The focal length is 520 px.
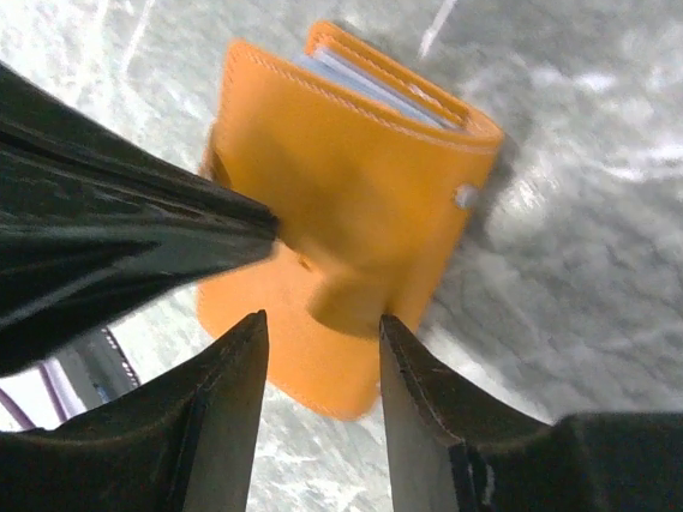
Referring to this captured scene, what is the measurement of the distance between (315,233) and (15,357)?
8.1 cm

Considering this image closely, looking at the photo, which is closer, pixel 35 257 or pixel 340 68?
pixel 35 257

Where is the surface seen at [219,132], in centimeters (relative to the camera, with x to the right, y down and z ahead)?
(-3.6, -3.6, 15.3)

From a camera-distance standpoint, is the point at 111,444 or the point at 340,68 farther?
the point at 340,68

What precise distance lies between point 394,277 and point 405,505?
0.215ft

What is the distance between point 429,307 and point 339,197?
0.153ft

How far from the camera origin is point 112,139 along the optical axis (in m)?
0.11

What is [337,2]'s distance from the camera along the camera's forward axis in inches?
6.06

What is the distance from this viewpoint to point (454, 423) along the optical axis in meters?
0.07

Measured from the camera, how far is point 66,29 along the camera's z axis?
28.8cm

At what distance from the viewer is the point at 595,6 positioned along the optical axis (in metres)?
0.11

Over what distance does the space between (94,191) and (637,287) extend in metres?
0.12

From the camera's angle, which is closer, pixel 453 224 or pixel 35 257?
pixel 35 257

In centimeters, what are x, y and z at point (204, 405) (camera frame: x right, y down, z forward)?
(-2.2, 2.4, 8.2)

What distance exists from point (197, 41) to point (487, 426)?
0.19 m

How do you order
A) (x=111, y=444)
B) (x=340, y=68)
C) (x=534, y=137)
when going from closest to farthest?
1. (x=111, y=444)
2. (x=534, y=137)
3. (x=340, y=68)

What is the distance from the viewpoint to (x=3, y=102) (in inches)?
3.69

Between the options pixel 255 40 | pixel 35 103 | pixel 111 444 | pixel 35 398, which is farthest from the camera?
pixel 35 398

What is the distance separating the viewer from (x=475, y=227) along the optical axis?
0.14m

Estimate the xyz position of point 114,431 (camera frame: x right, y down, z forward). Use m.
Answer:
(-0.029, 0.023, 0.067)

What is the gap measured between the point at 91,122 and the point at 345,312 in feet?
0.27

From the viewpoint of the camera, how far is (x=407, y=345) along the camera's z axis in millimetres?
114

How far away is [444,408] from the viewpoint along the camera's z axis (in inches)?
3.13
